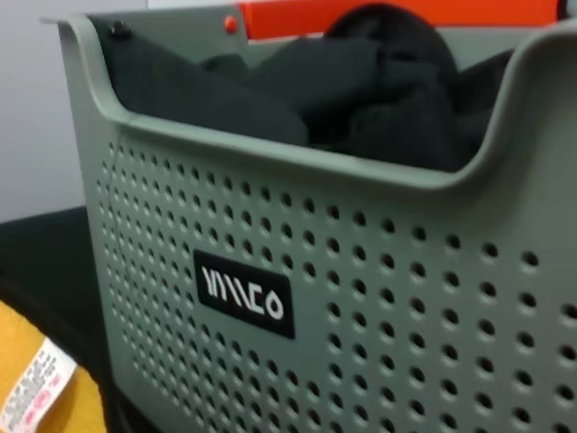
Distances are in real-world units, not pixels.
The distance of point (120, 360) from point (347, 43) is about 18.5 cm.
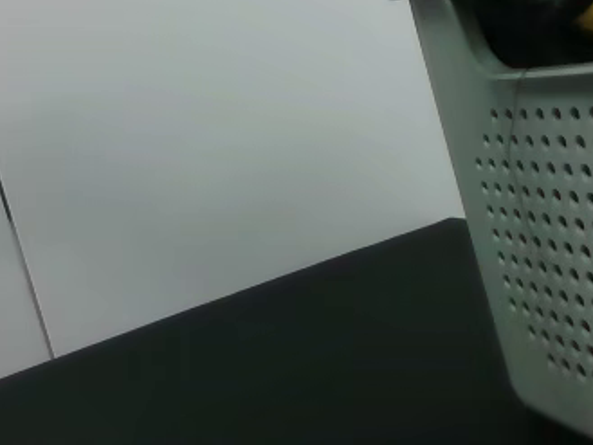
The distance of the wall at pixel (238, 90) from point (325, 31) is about 8.8 cm.
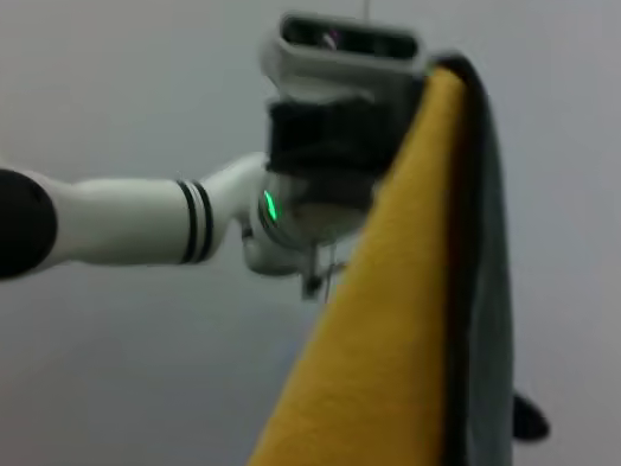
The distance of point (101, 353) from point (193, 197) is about 26.1 cm.
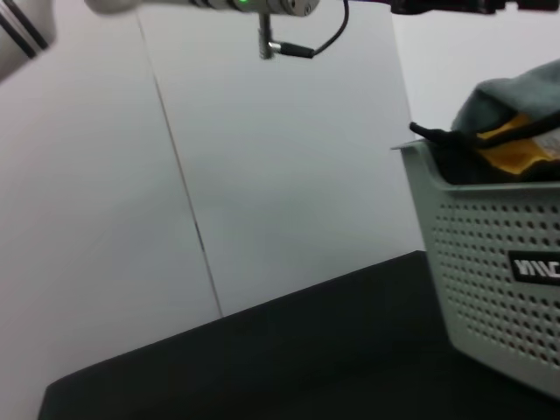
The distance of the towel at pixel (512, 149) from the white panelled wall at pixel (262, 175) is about 47.4 cm.
